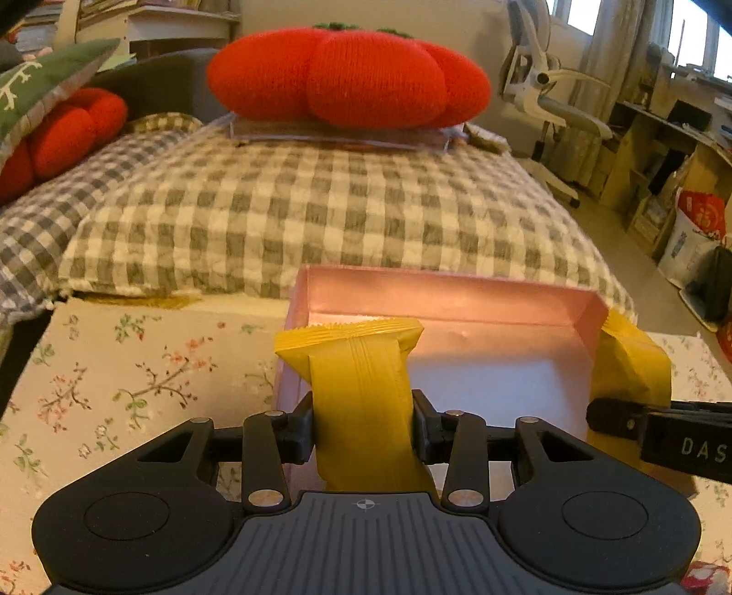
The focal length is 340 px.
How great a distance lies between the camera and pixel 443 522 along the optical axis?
0.05m

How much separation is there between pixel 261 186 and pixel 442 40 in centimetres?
190.7

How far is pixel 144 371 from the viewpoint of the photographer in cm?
19.6

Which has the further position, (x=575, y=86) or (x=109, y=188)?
(x=575, y=86)

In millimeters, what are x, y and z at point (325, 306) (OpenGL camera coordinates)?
(-31, 8, -256)

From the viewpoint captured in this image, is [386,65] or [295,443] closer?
[295,443]

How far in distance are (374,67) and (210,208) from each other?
197mm

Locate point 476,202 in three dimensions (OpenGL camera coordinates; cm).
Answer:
(9.6, 10.1, -28.0)

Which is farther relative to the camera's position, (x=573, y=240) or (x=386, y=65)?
(x=573, y=240)

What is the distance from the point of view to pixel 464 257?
25.9 centimetres

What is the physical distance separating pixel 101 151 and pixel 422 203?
0.47 meters

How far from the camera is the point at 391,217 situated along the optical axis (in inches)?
10.15

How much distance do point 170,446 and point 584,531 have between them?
0.10 meters

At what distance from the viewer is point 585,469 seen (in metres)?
0.06

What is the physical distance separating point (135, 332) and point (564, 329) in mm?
361

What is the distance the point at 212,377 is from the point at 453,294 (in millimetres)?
185

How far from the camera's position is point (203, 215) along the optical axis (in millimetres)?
235

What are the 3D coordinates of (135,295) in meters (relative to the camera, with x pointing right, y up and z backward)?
(-0.191, 0.018, -0.235)

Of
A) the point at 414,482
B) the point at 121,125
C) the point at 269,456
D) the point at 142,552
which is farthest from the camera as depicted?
the point at 121,125

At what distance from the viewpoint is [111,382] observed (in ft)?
0.60

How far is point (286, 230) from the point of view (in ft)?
0.81

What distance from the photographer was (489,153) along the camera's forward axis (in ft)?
1.46

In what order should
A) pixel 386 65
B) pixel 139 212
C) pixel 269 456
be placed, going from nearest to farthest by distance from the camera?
pixel 269 456 → pixel 139 212 → pixel 386 65
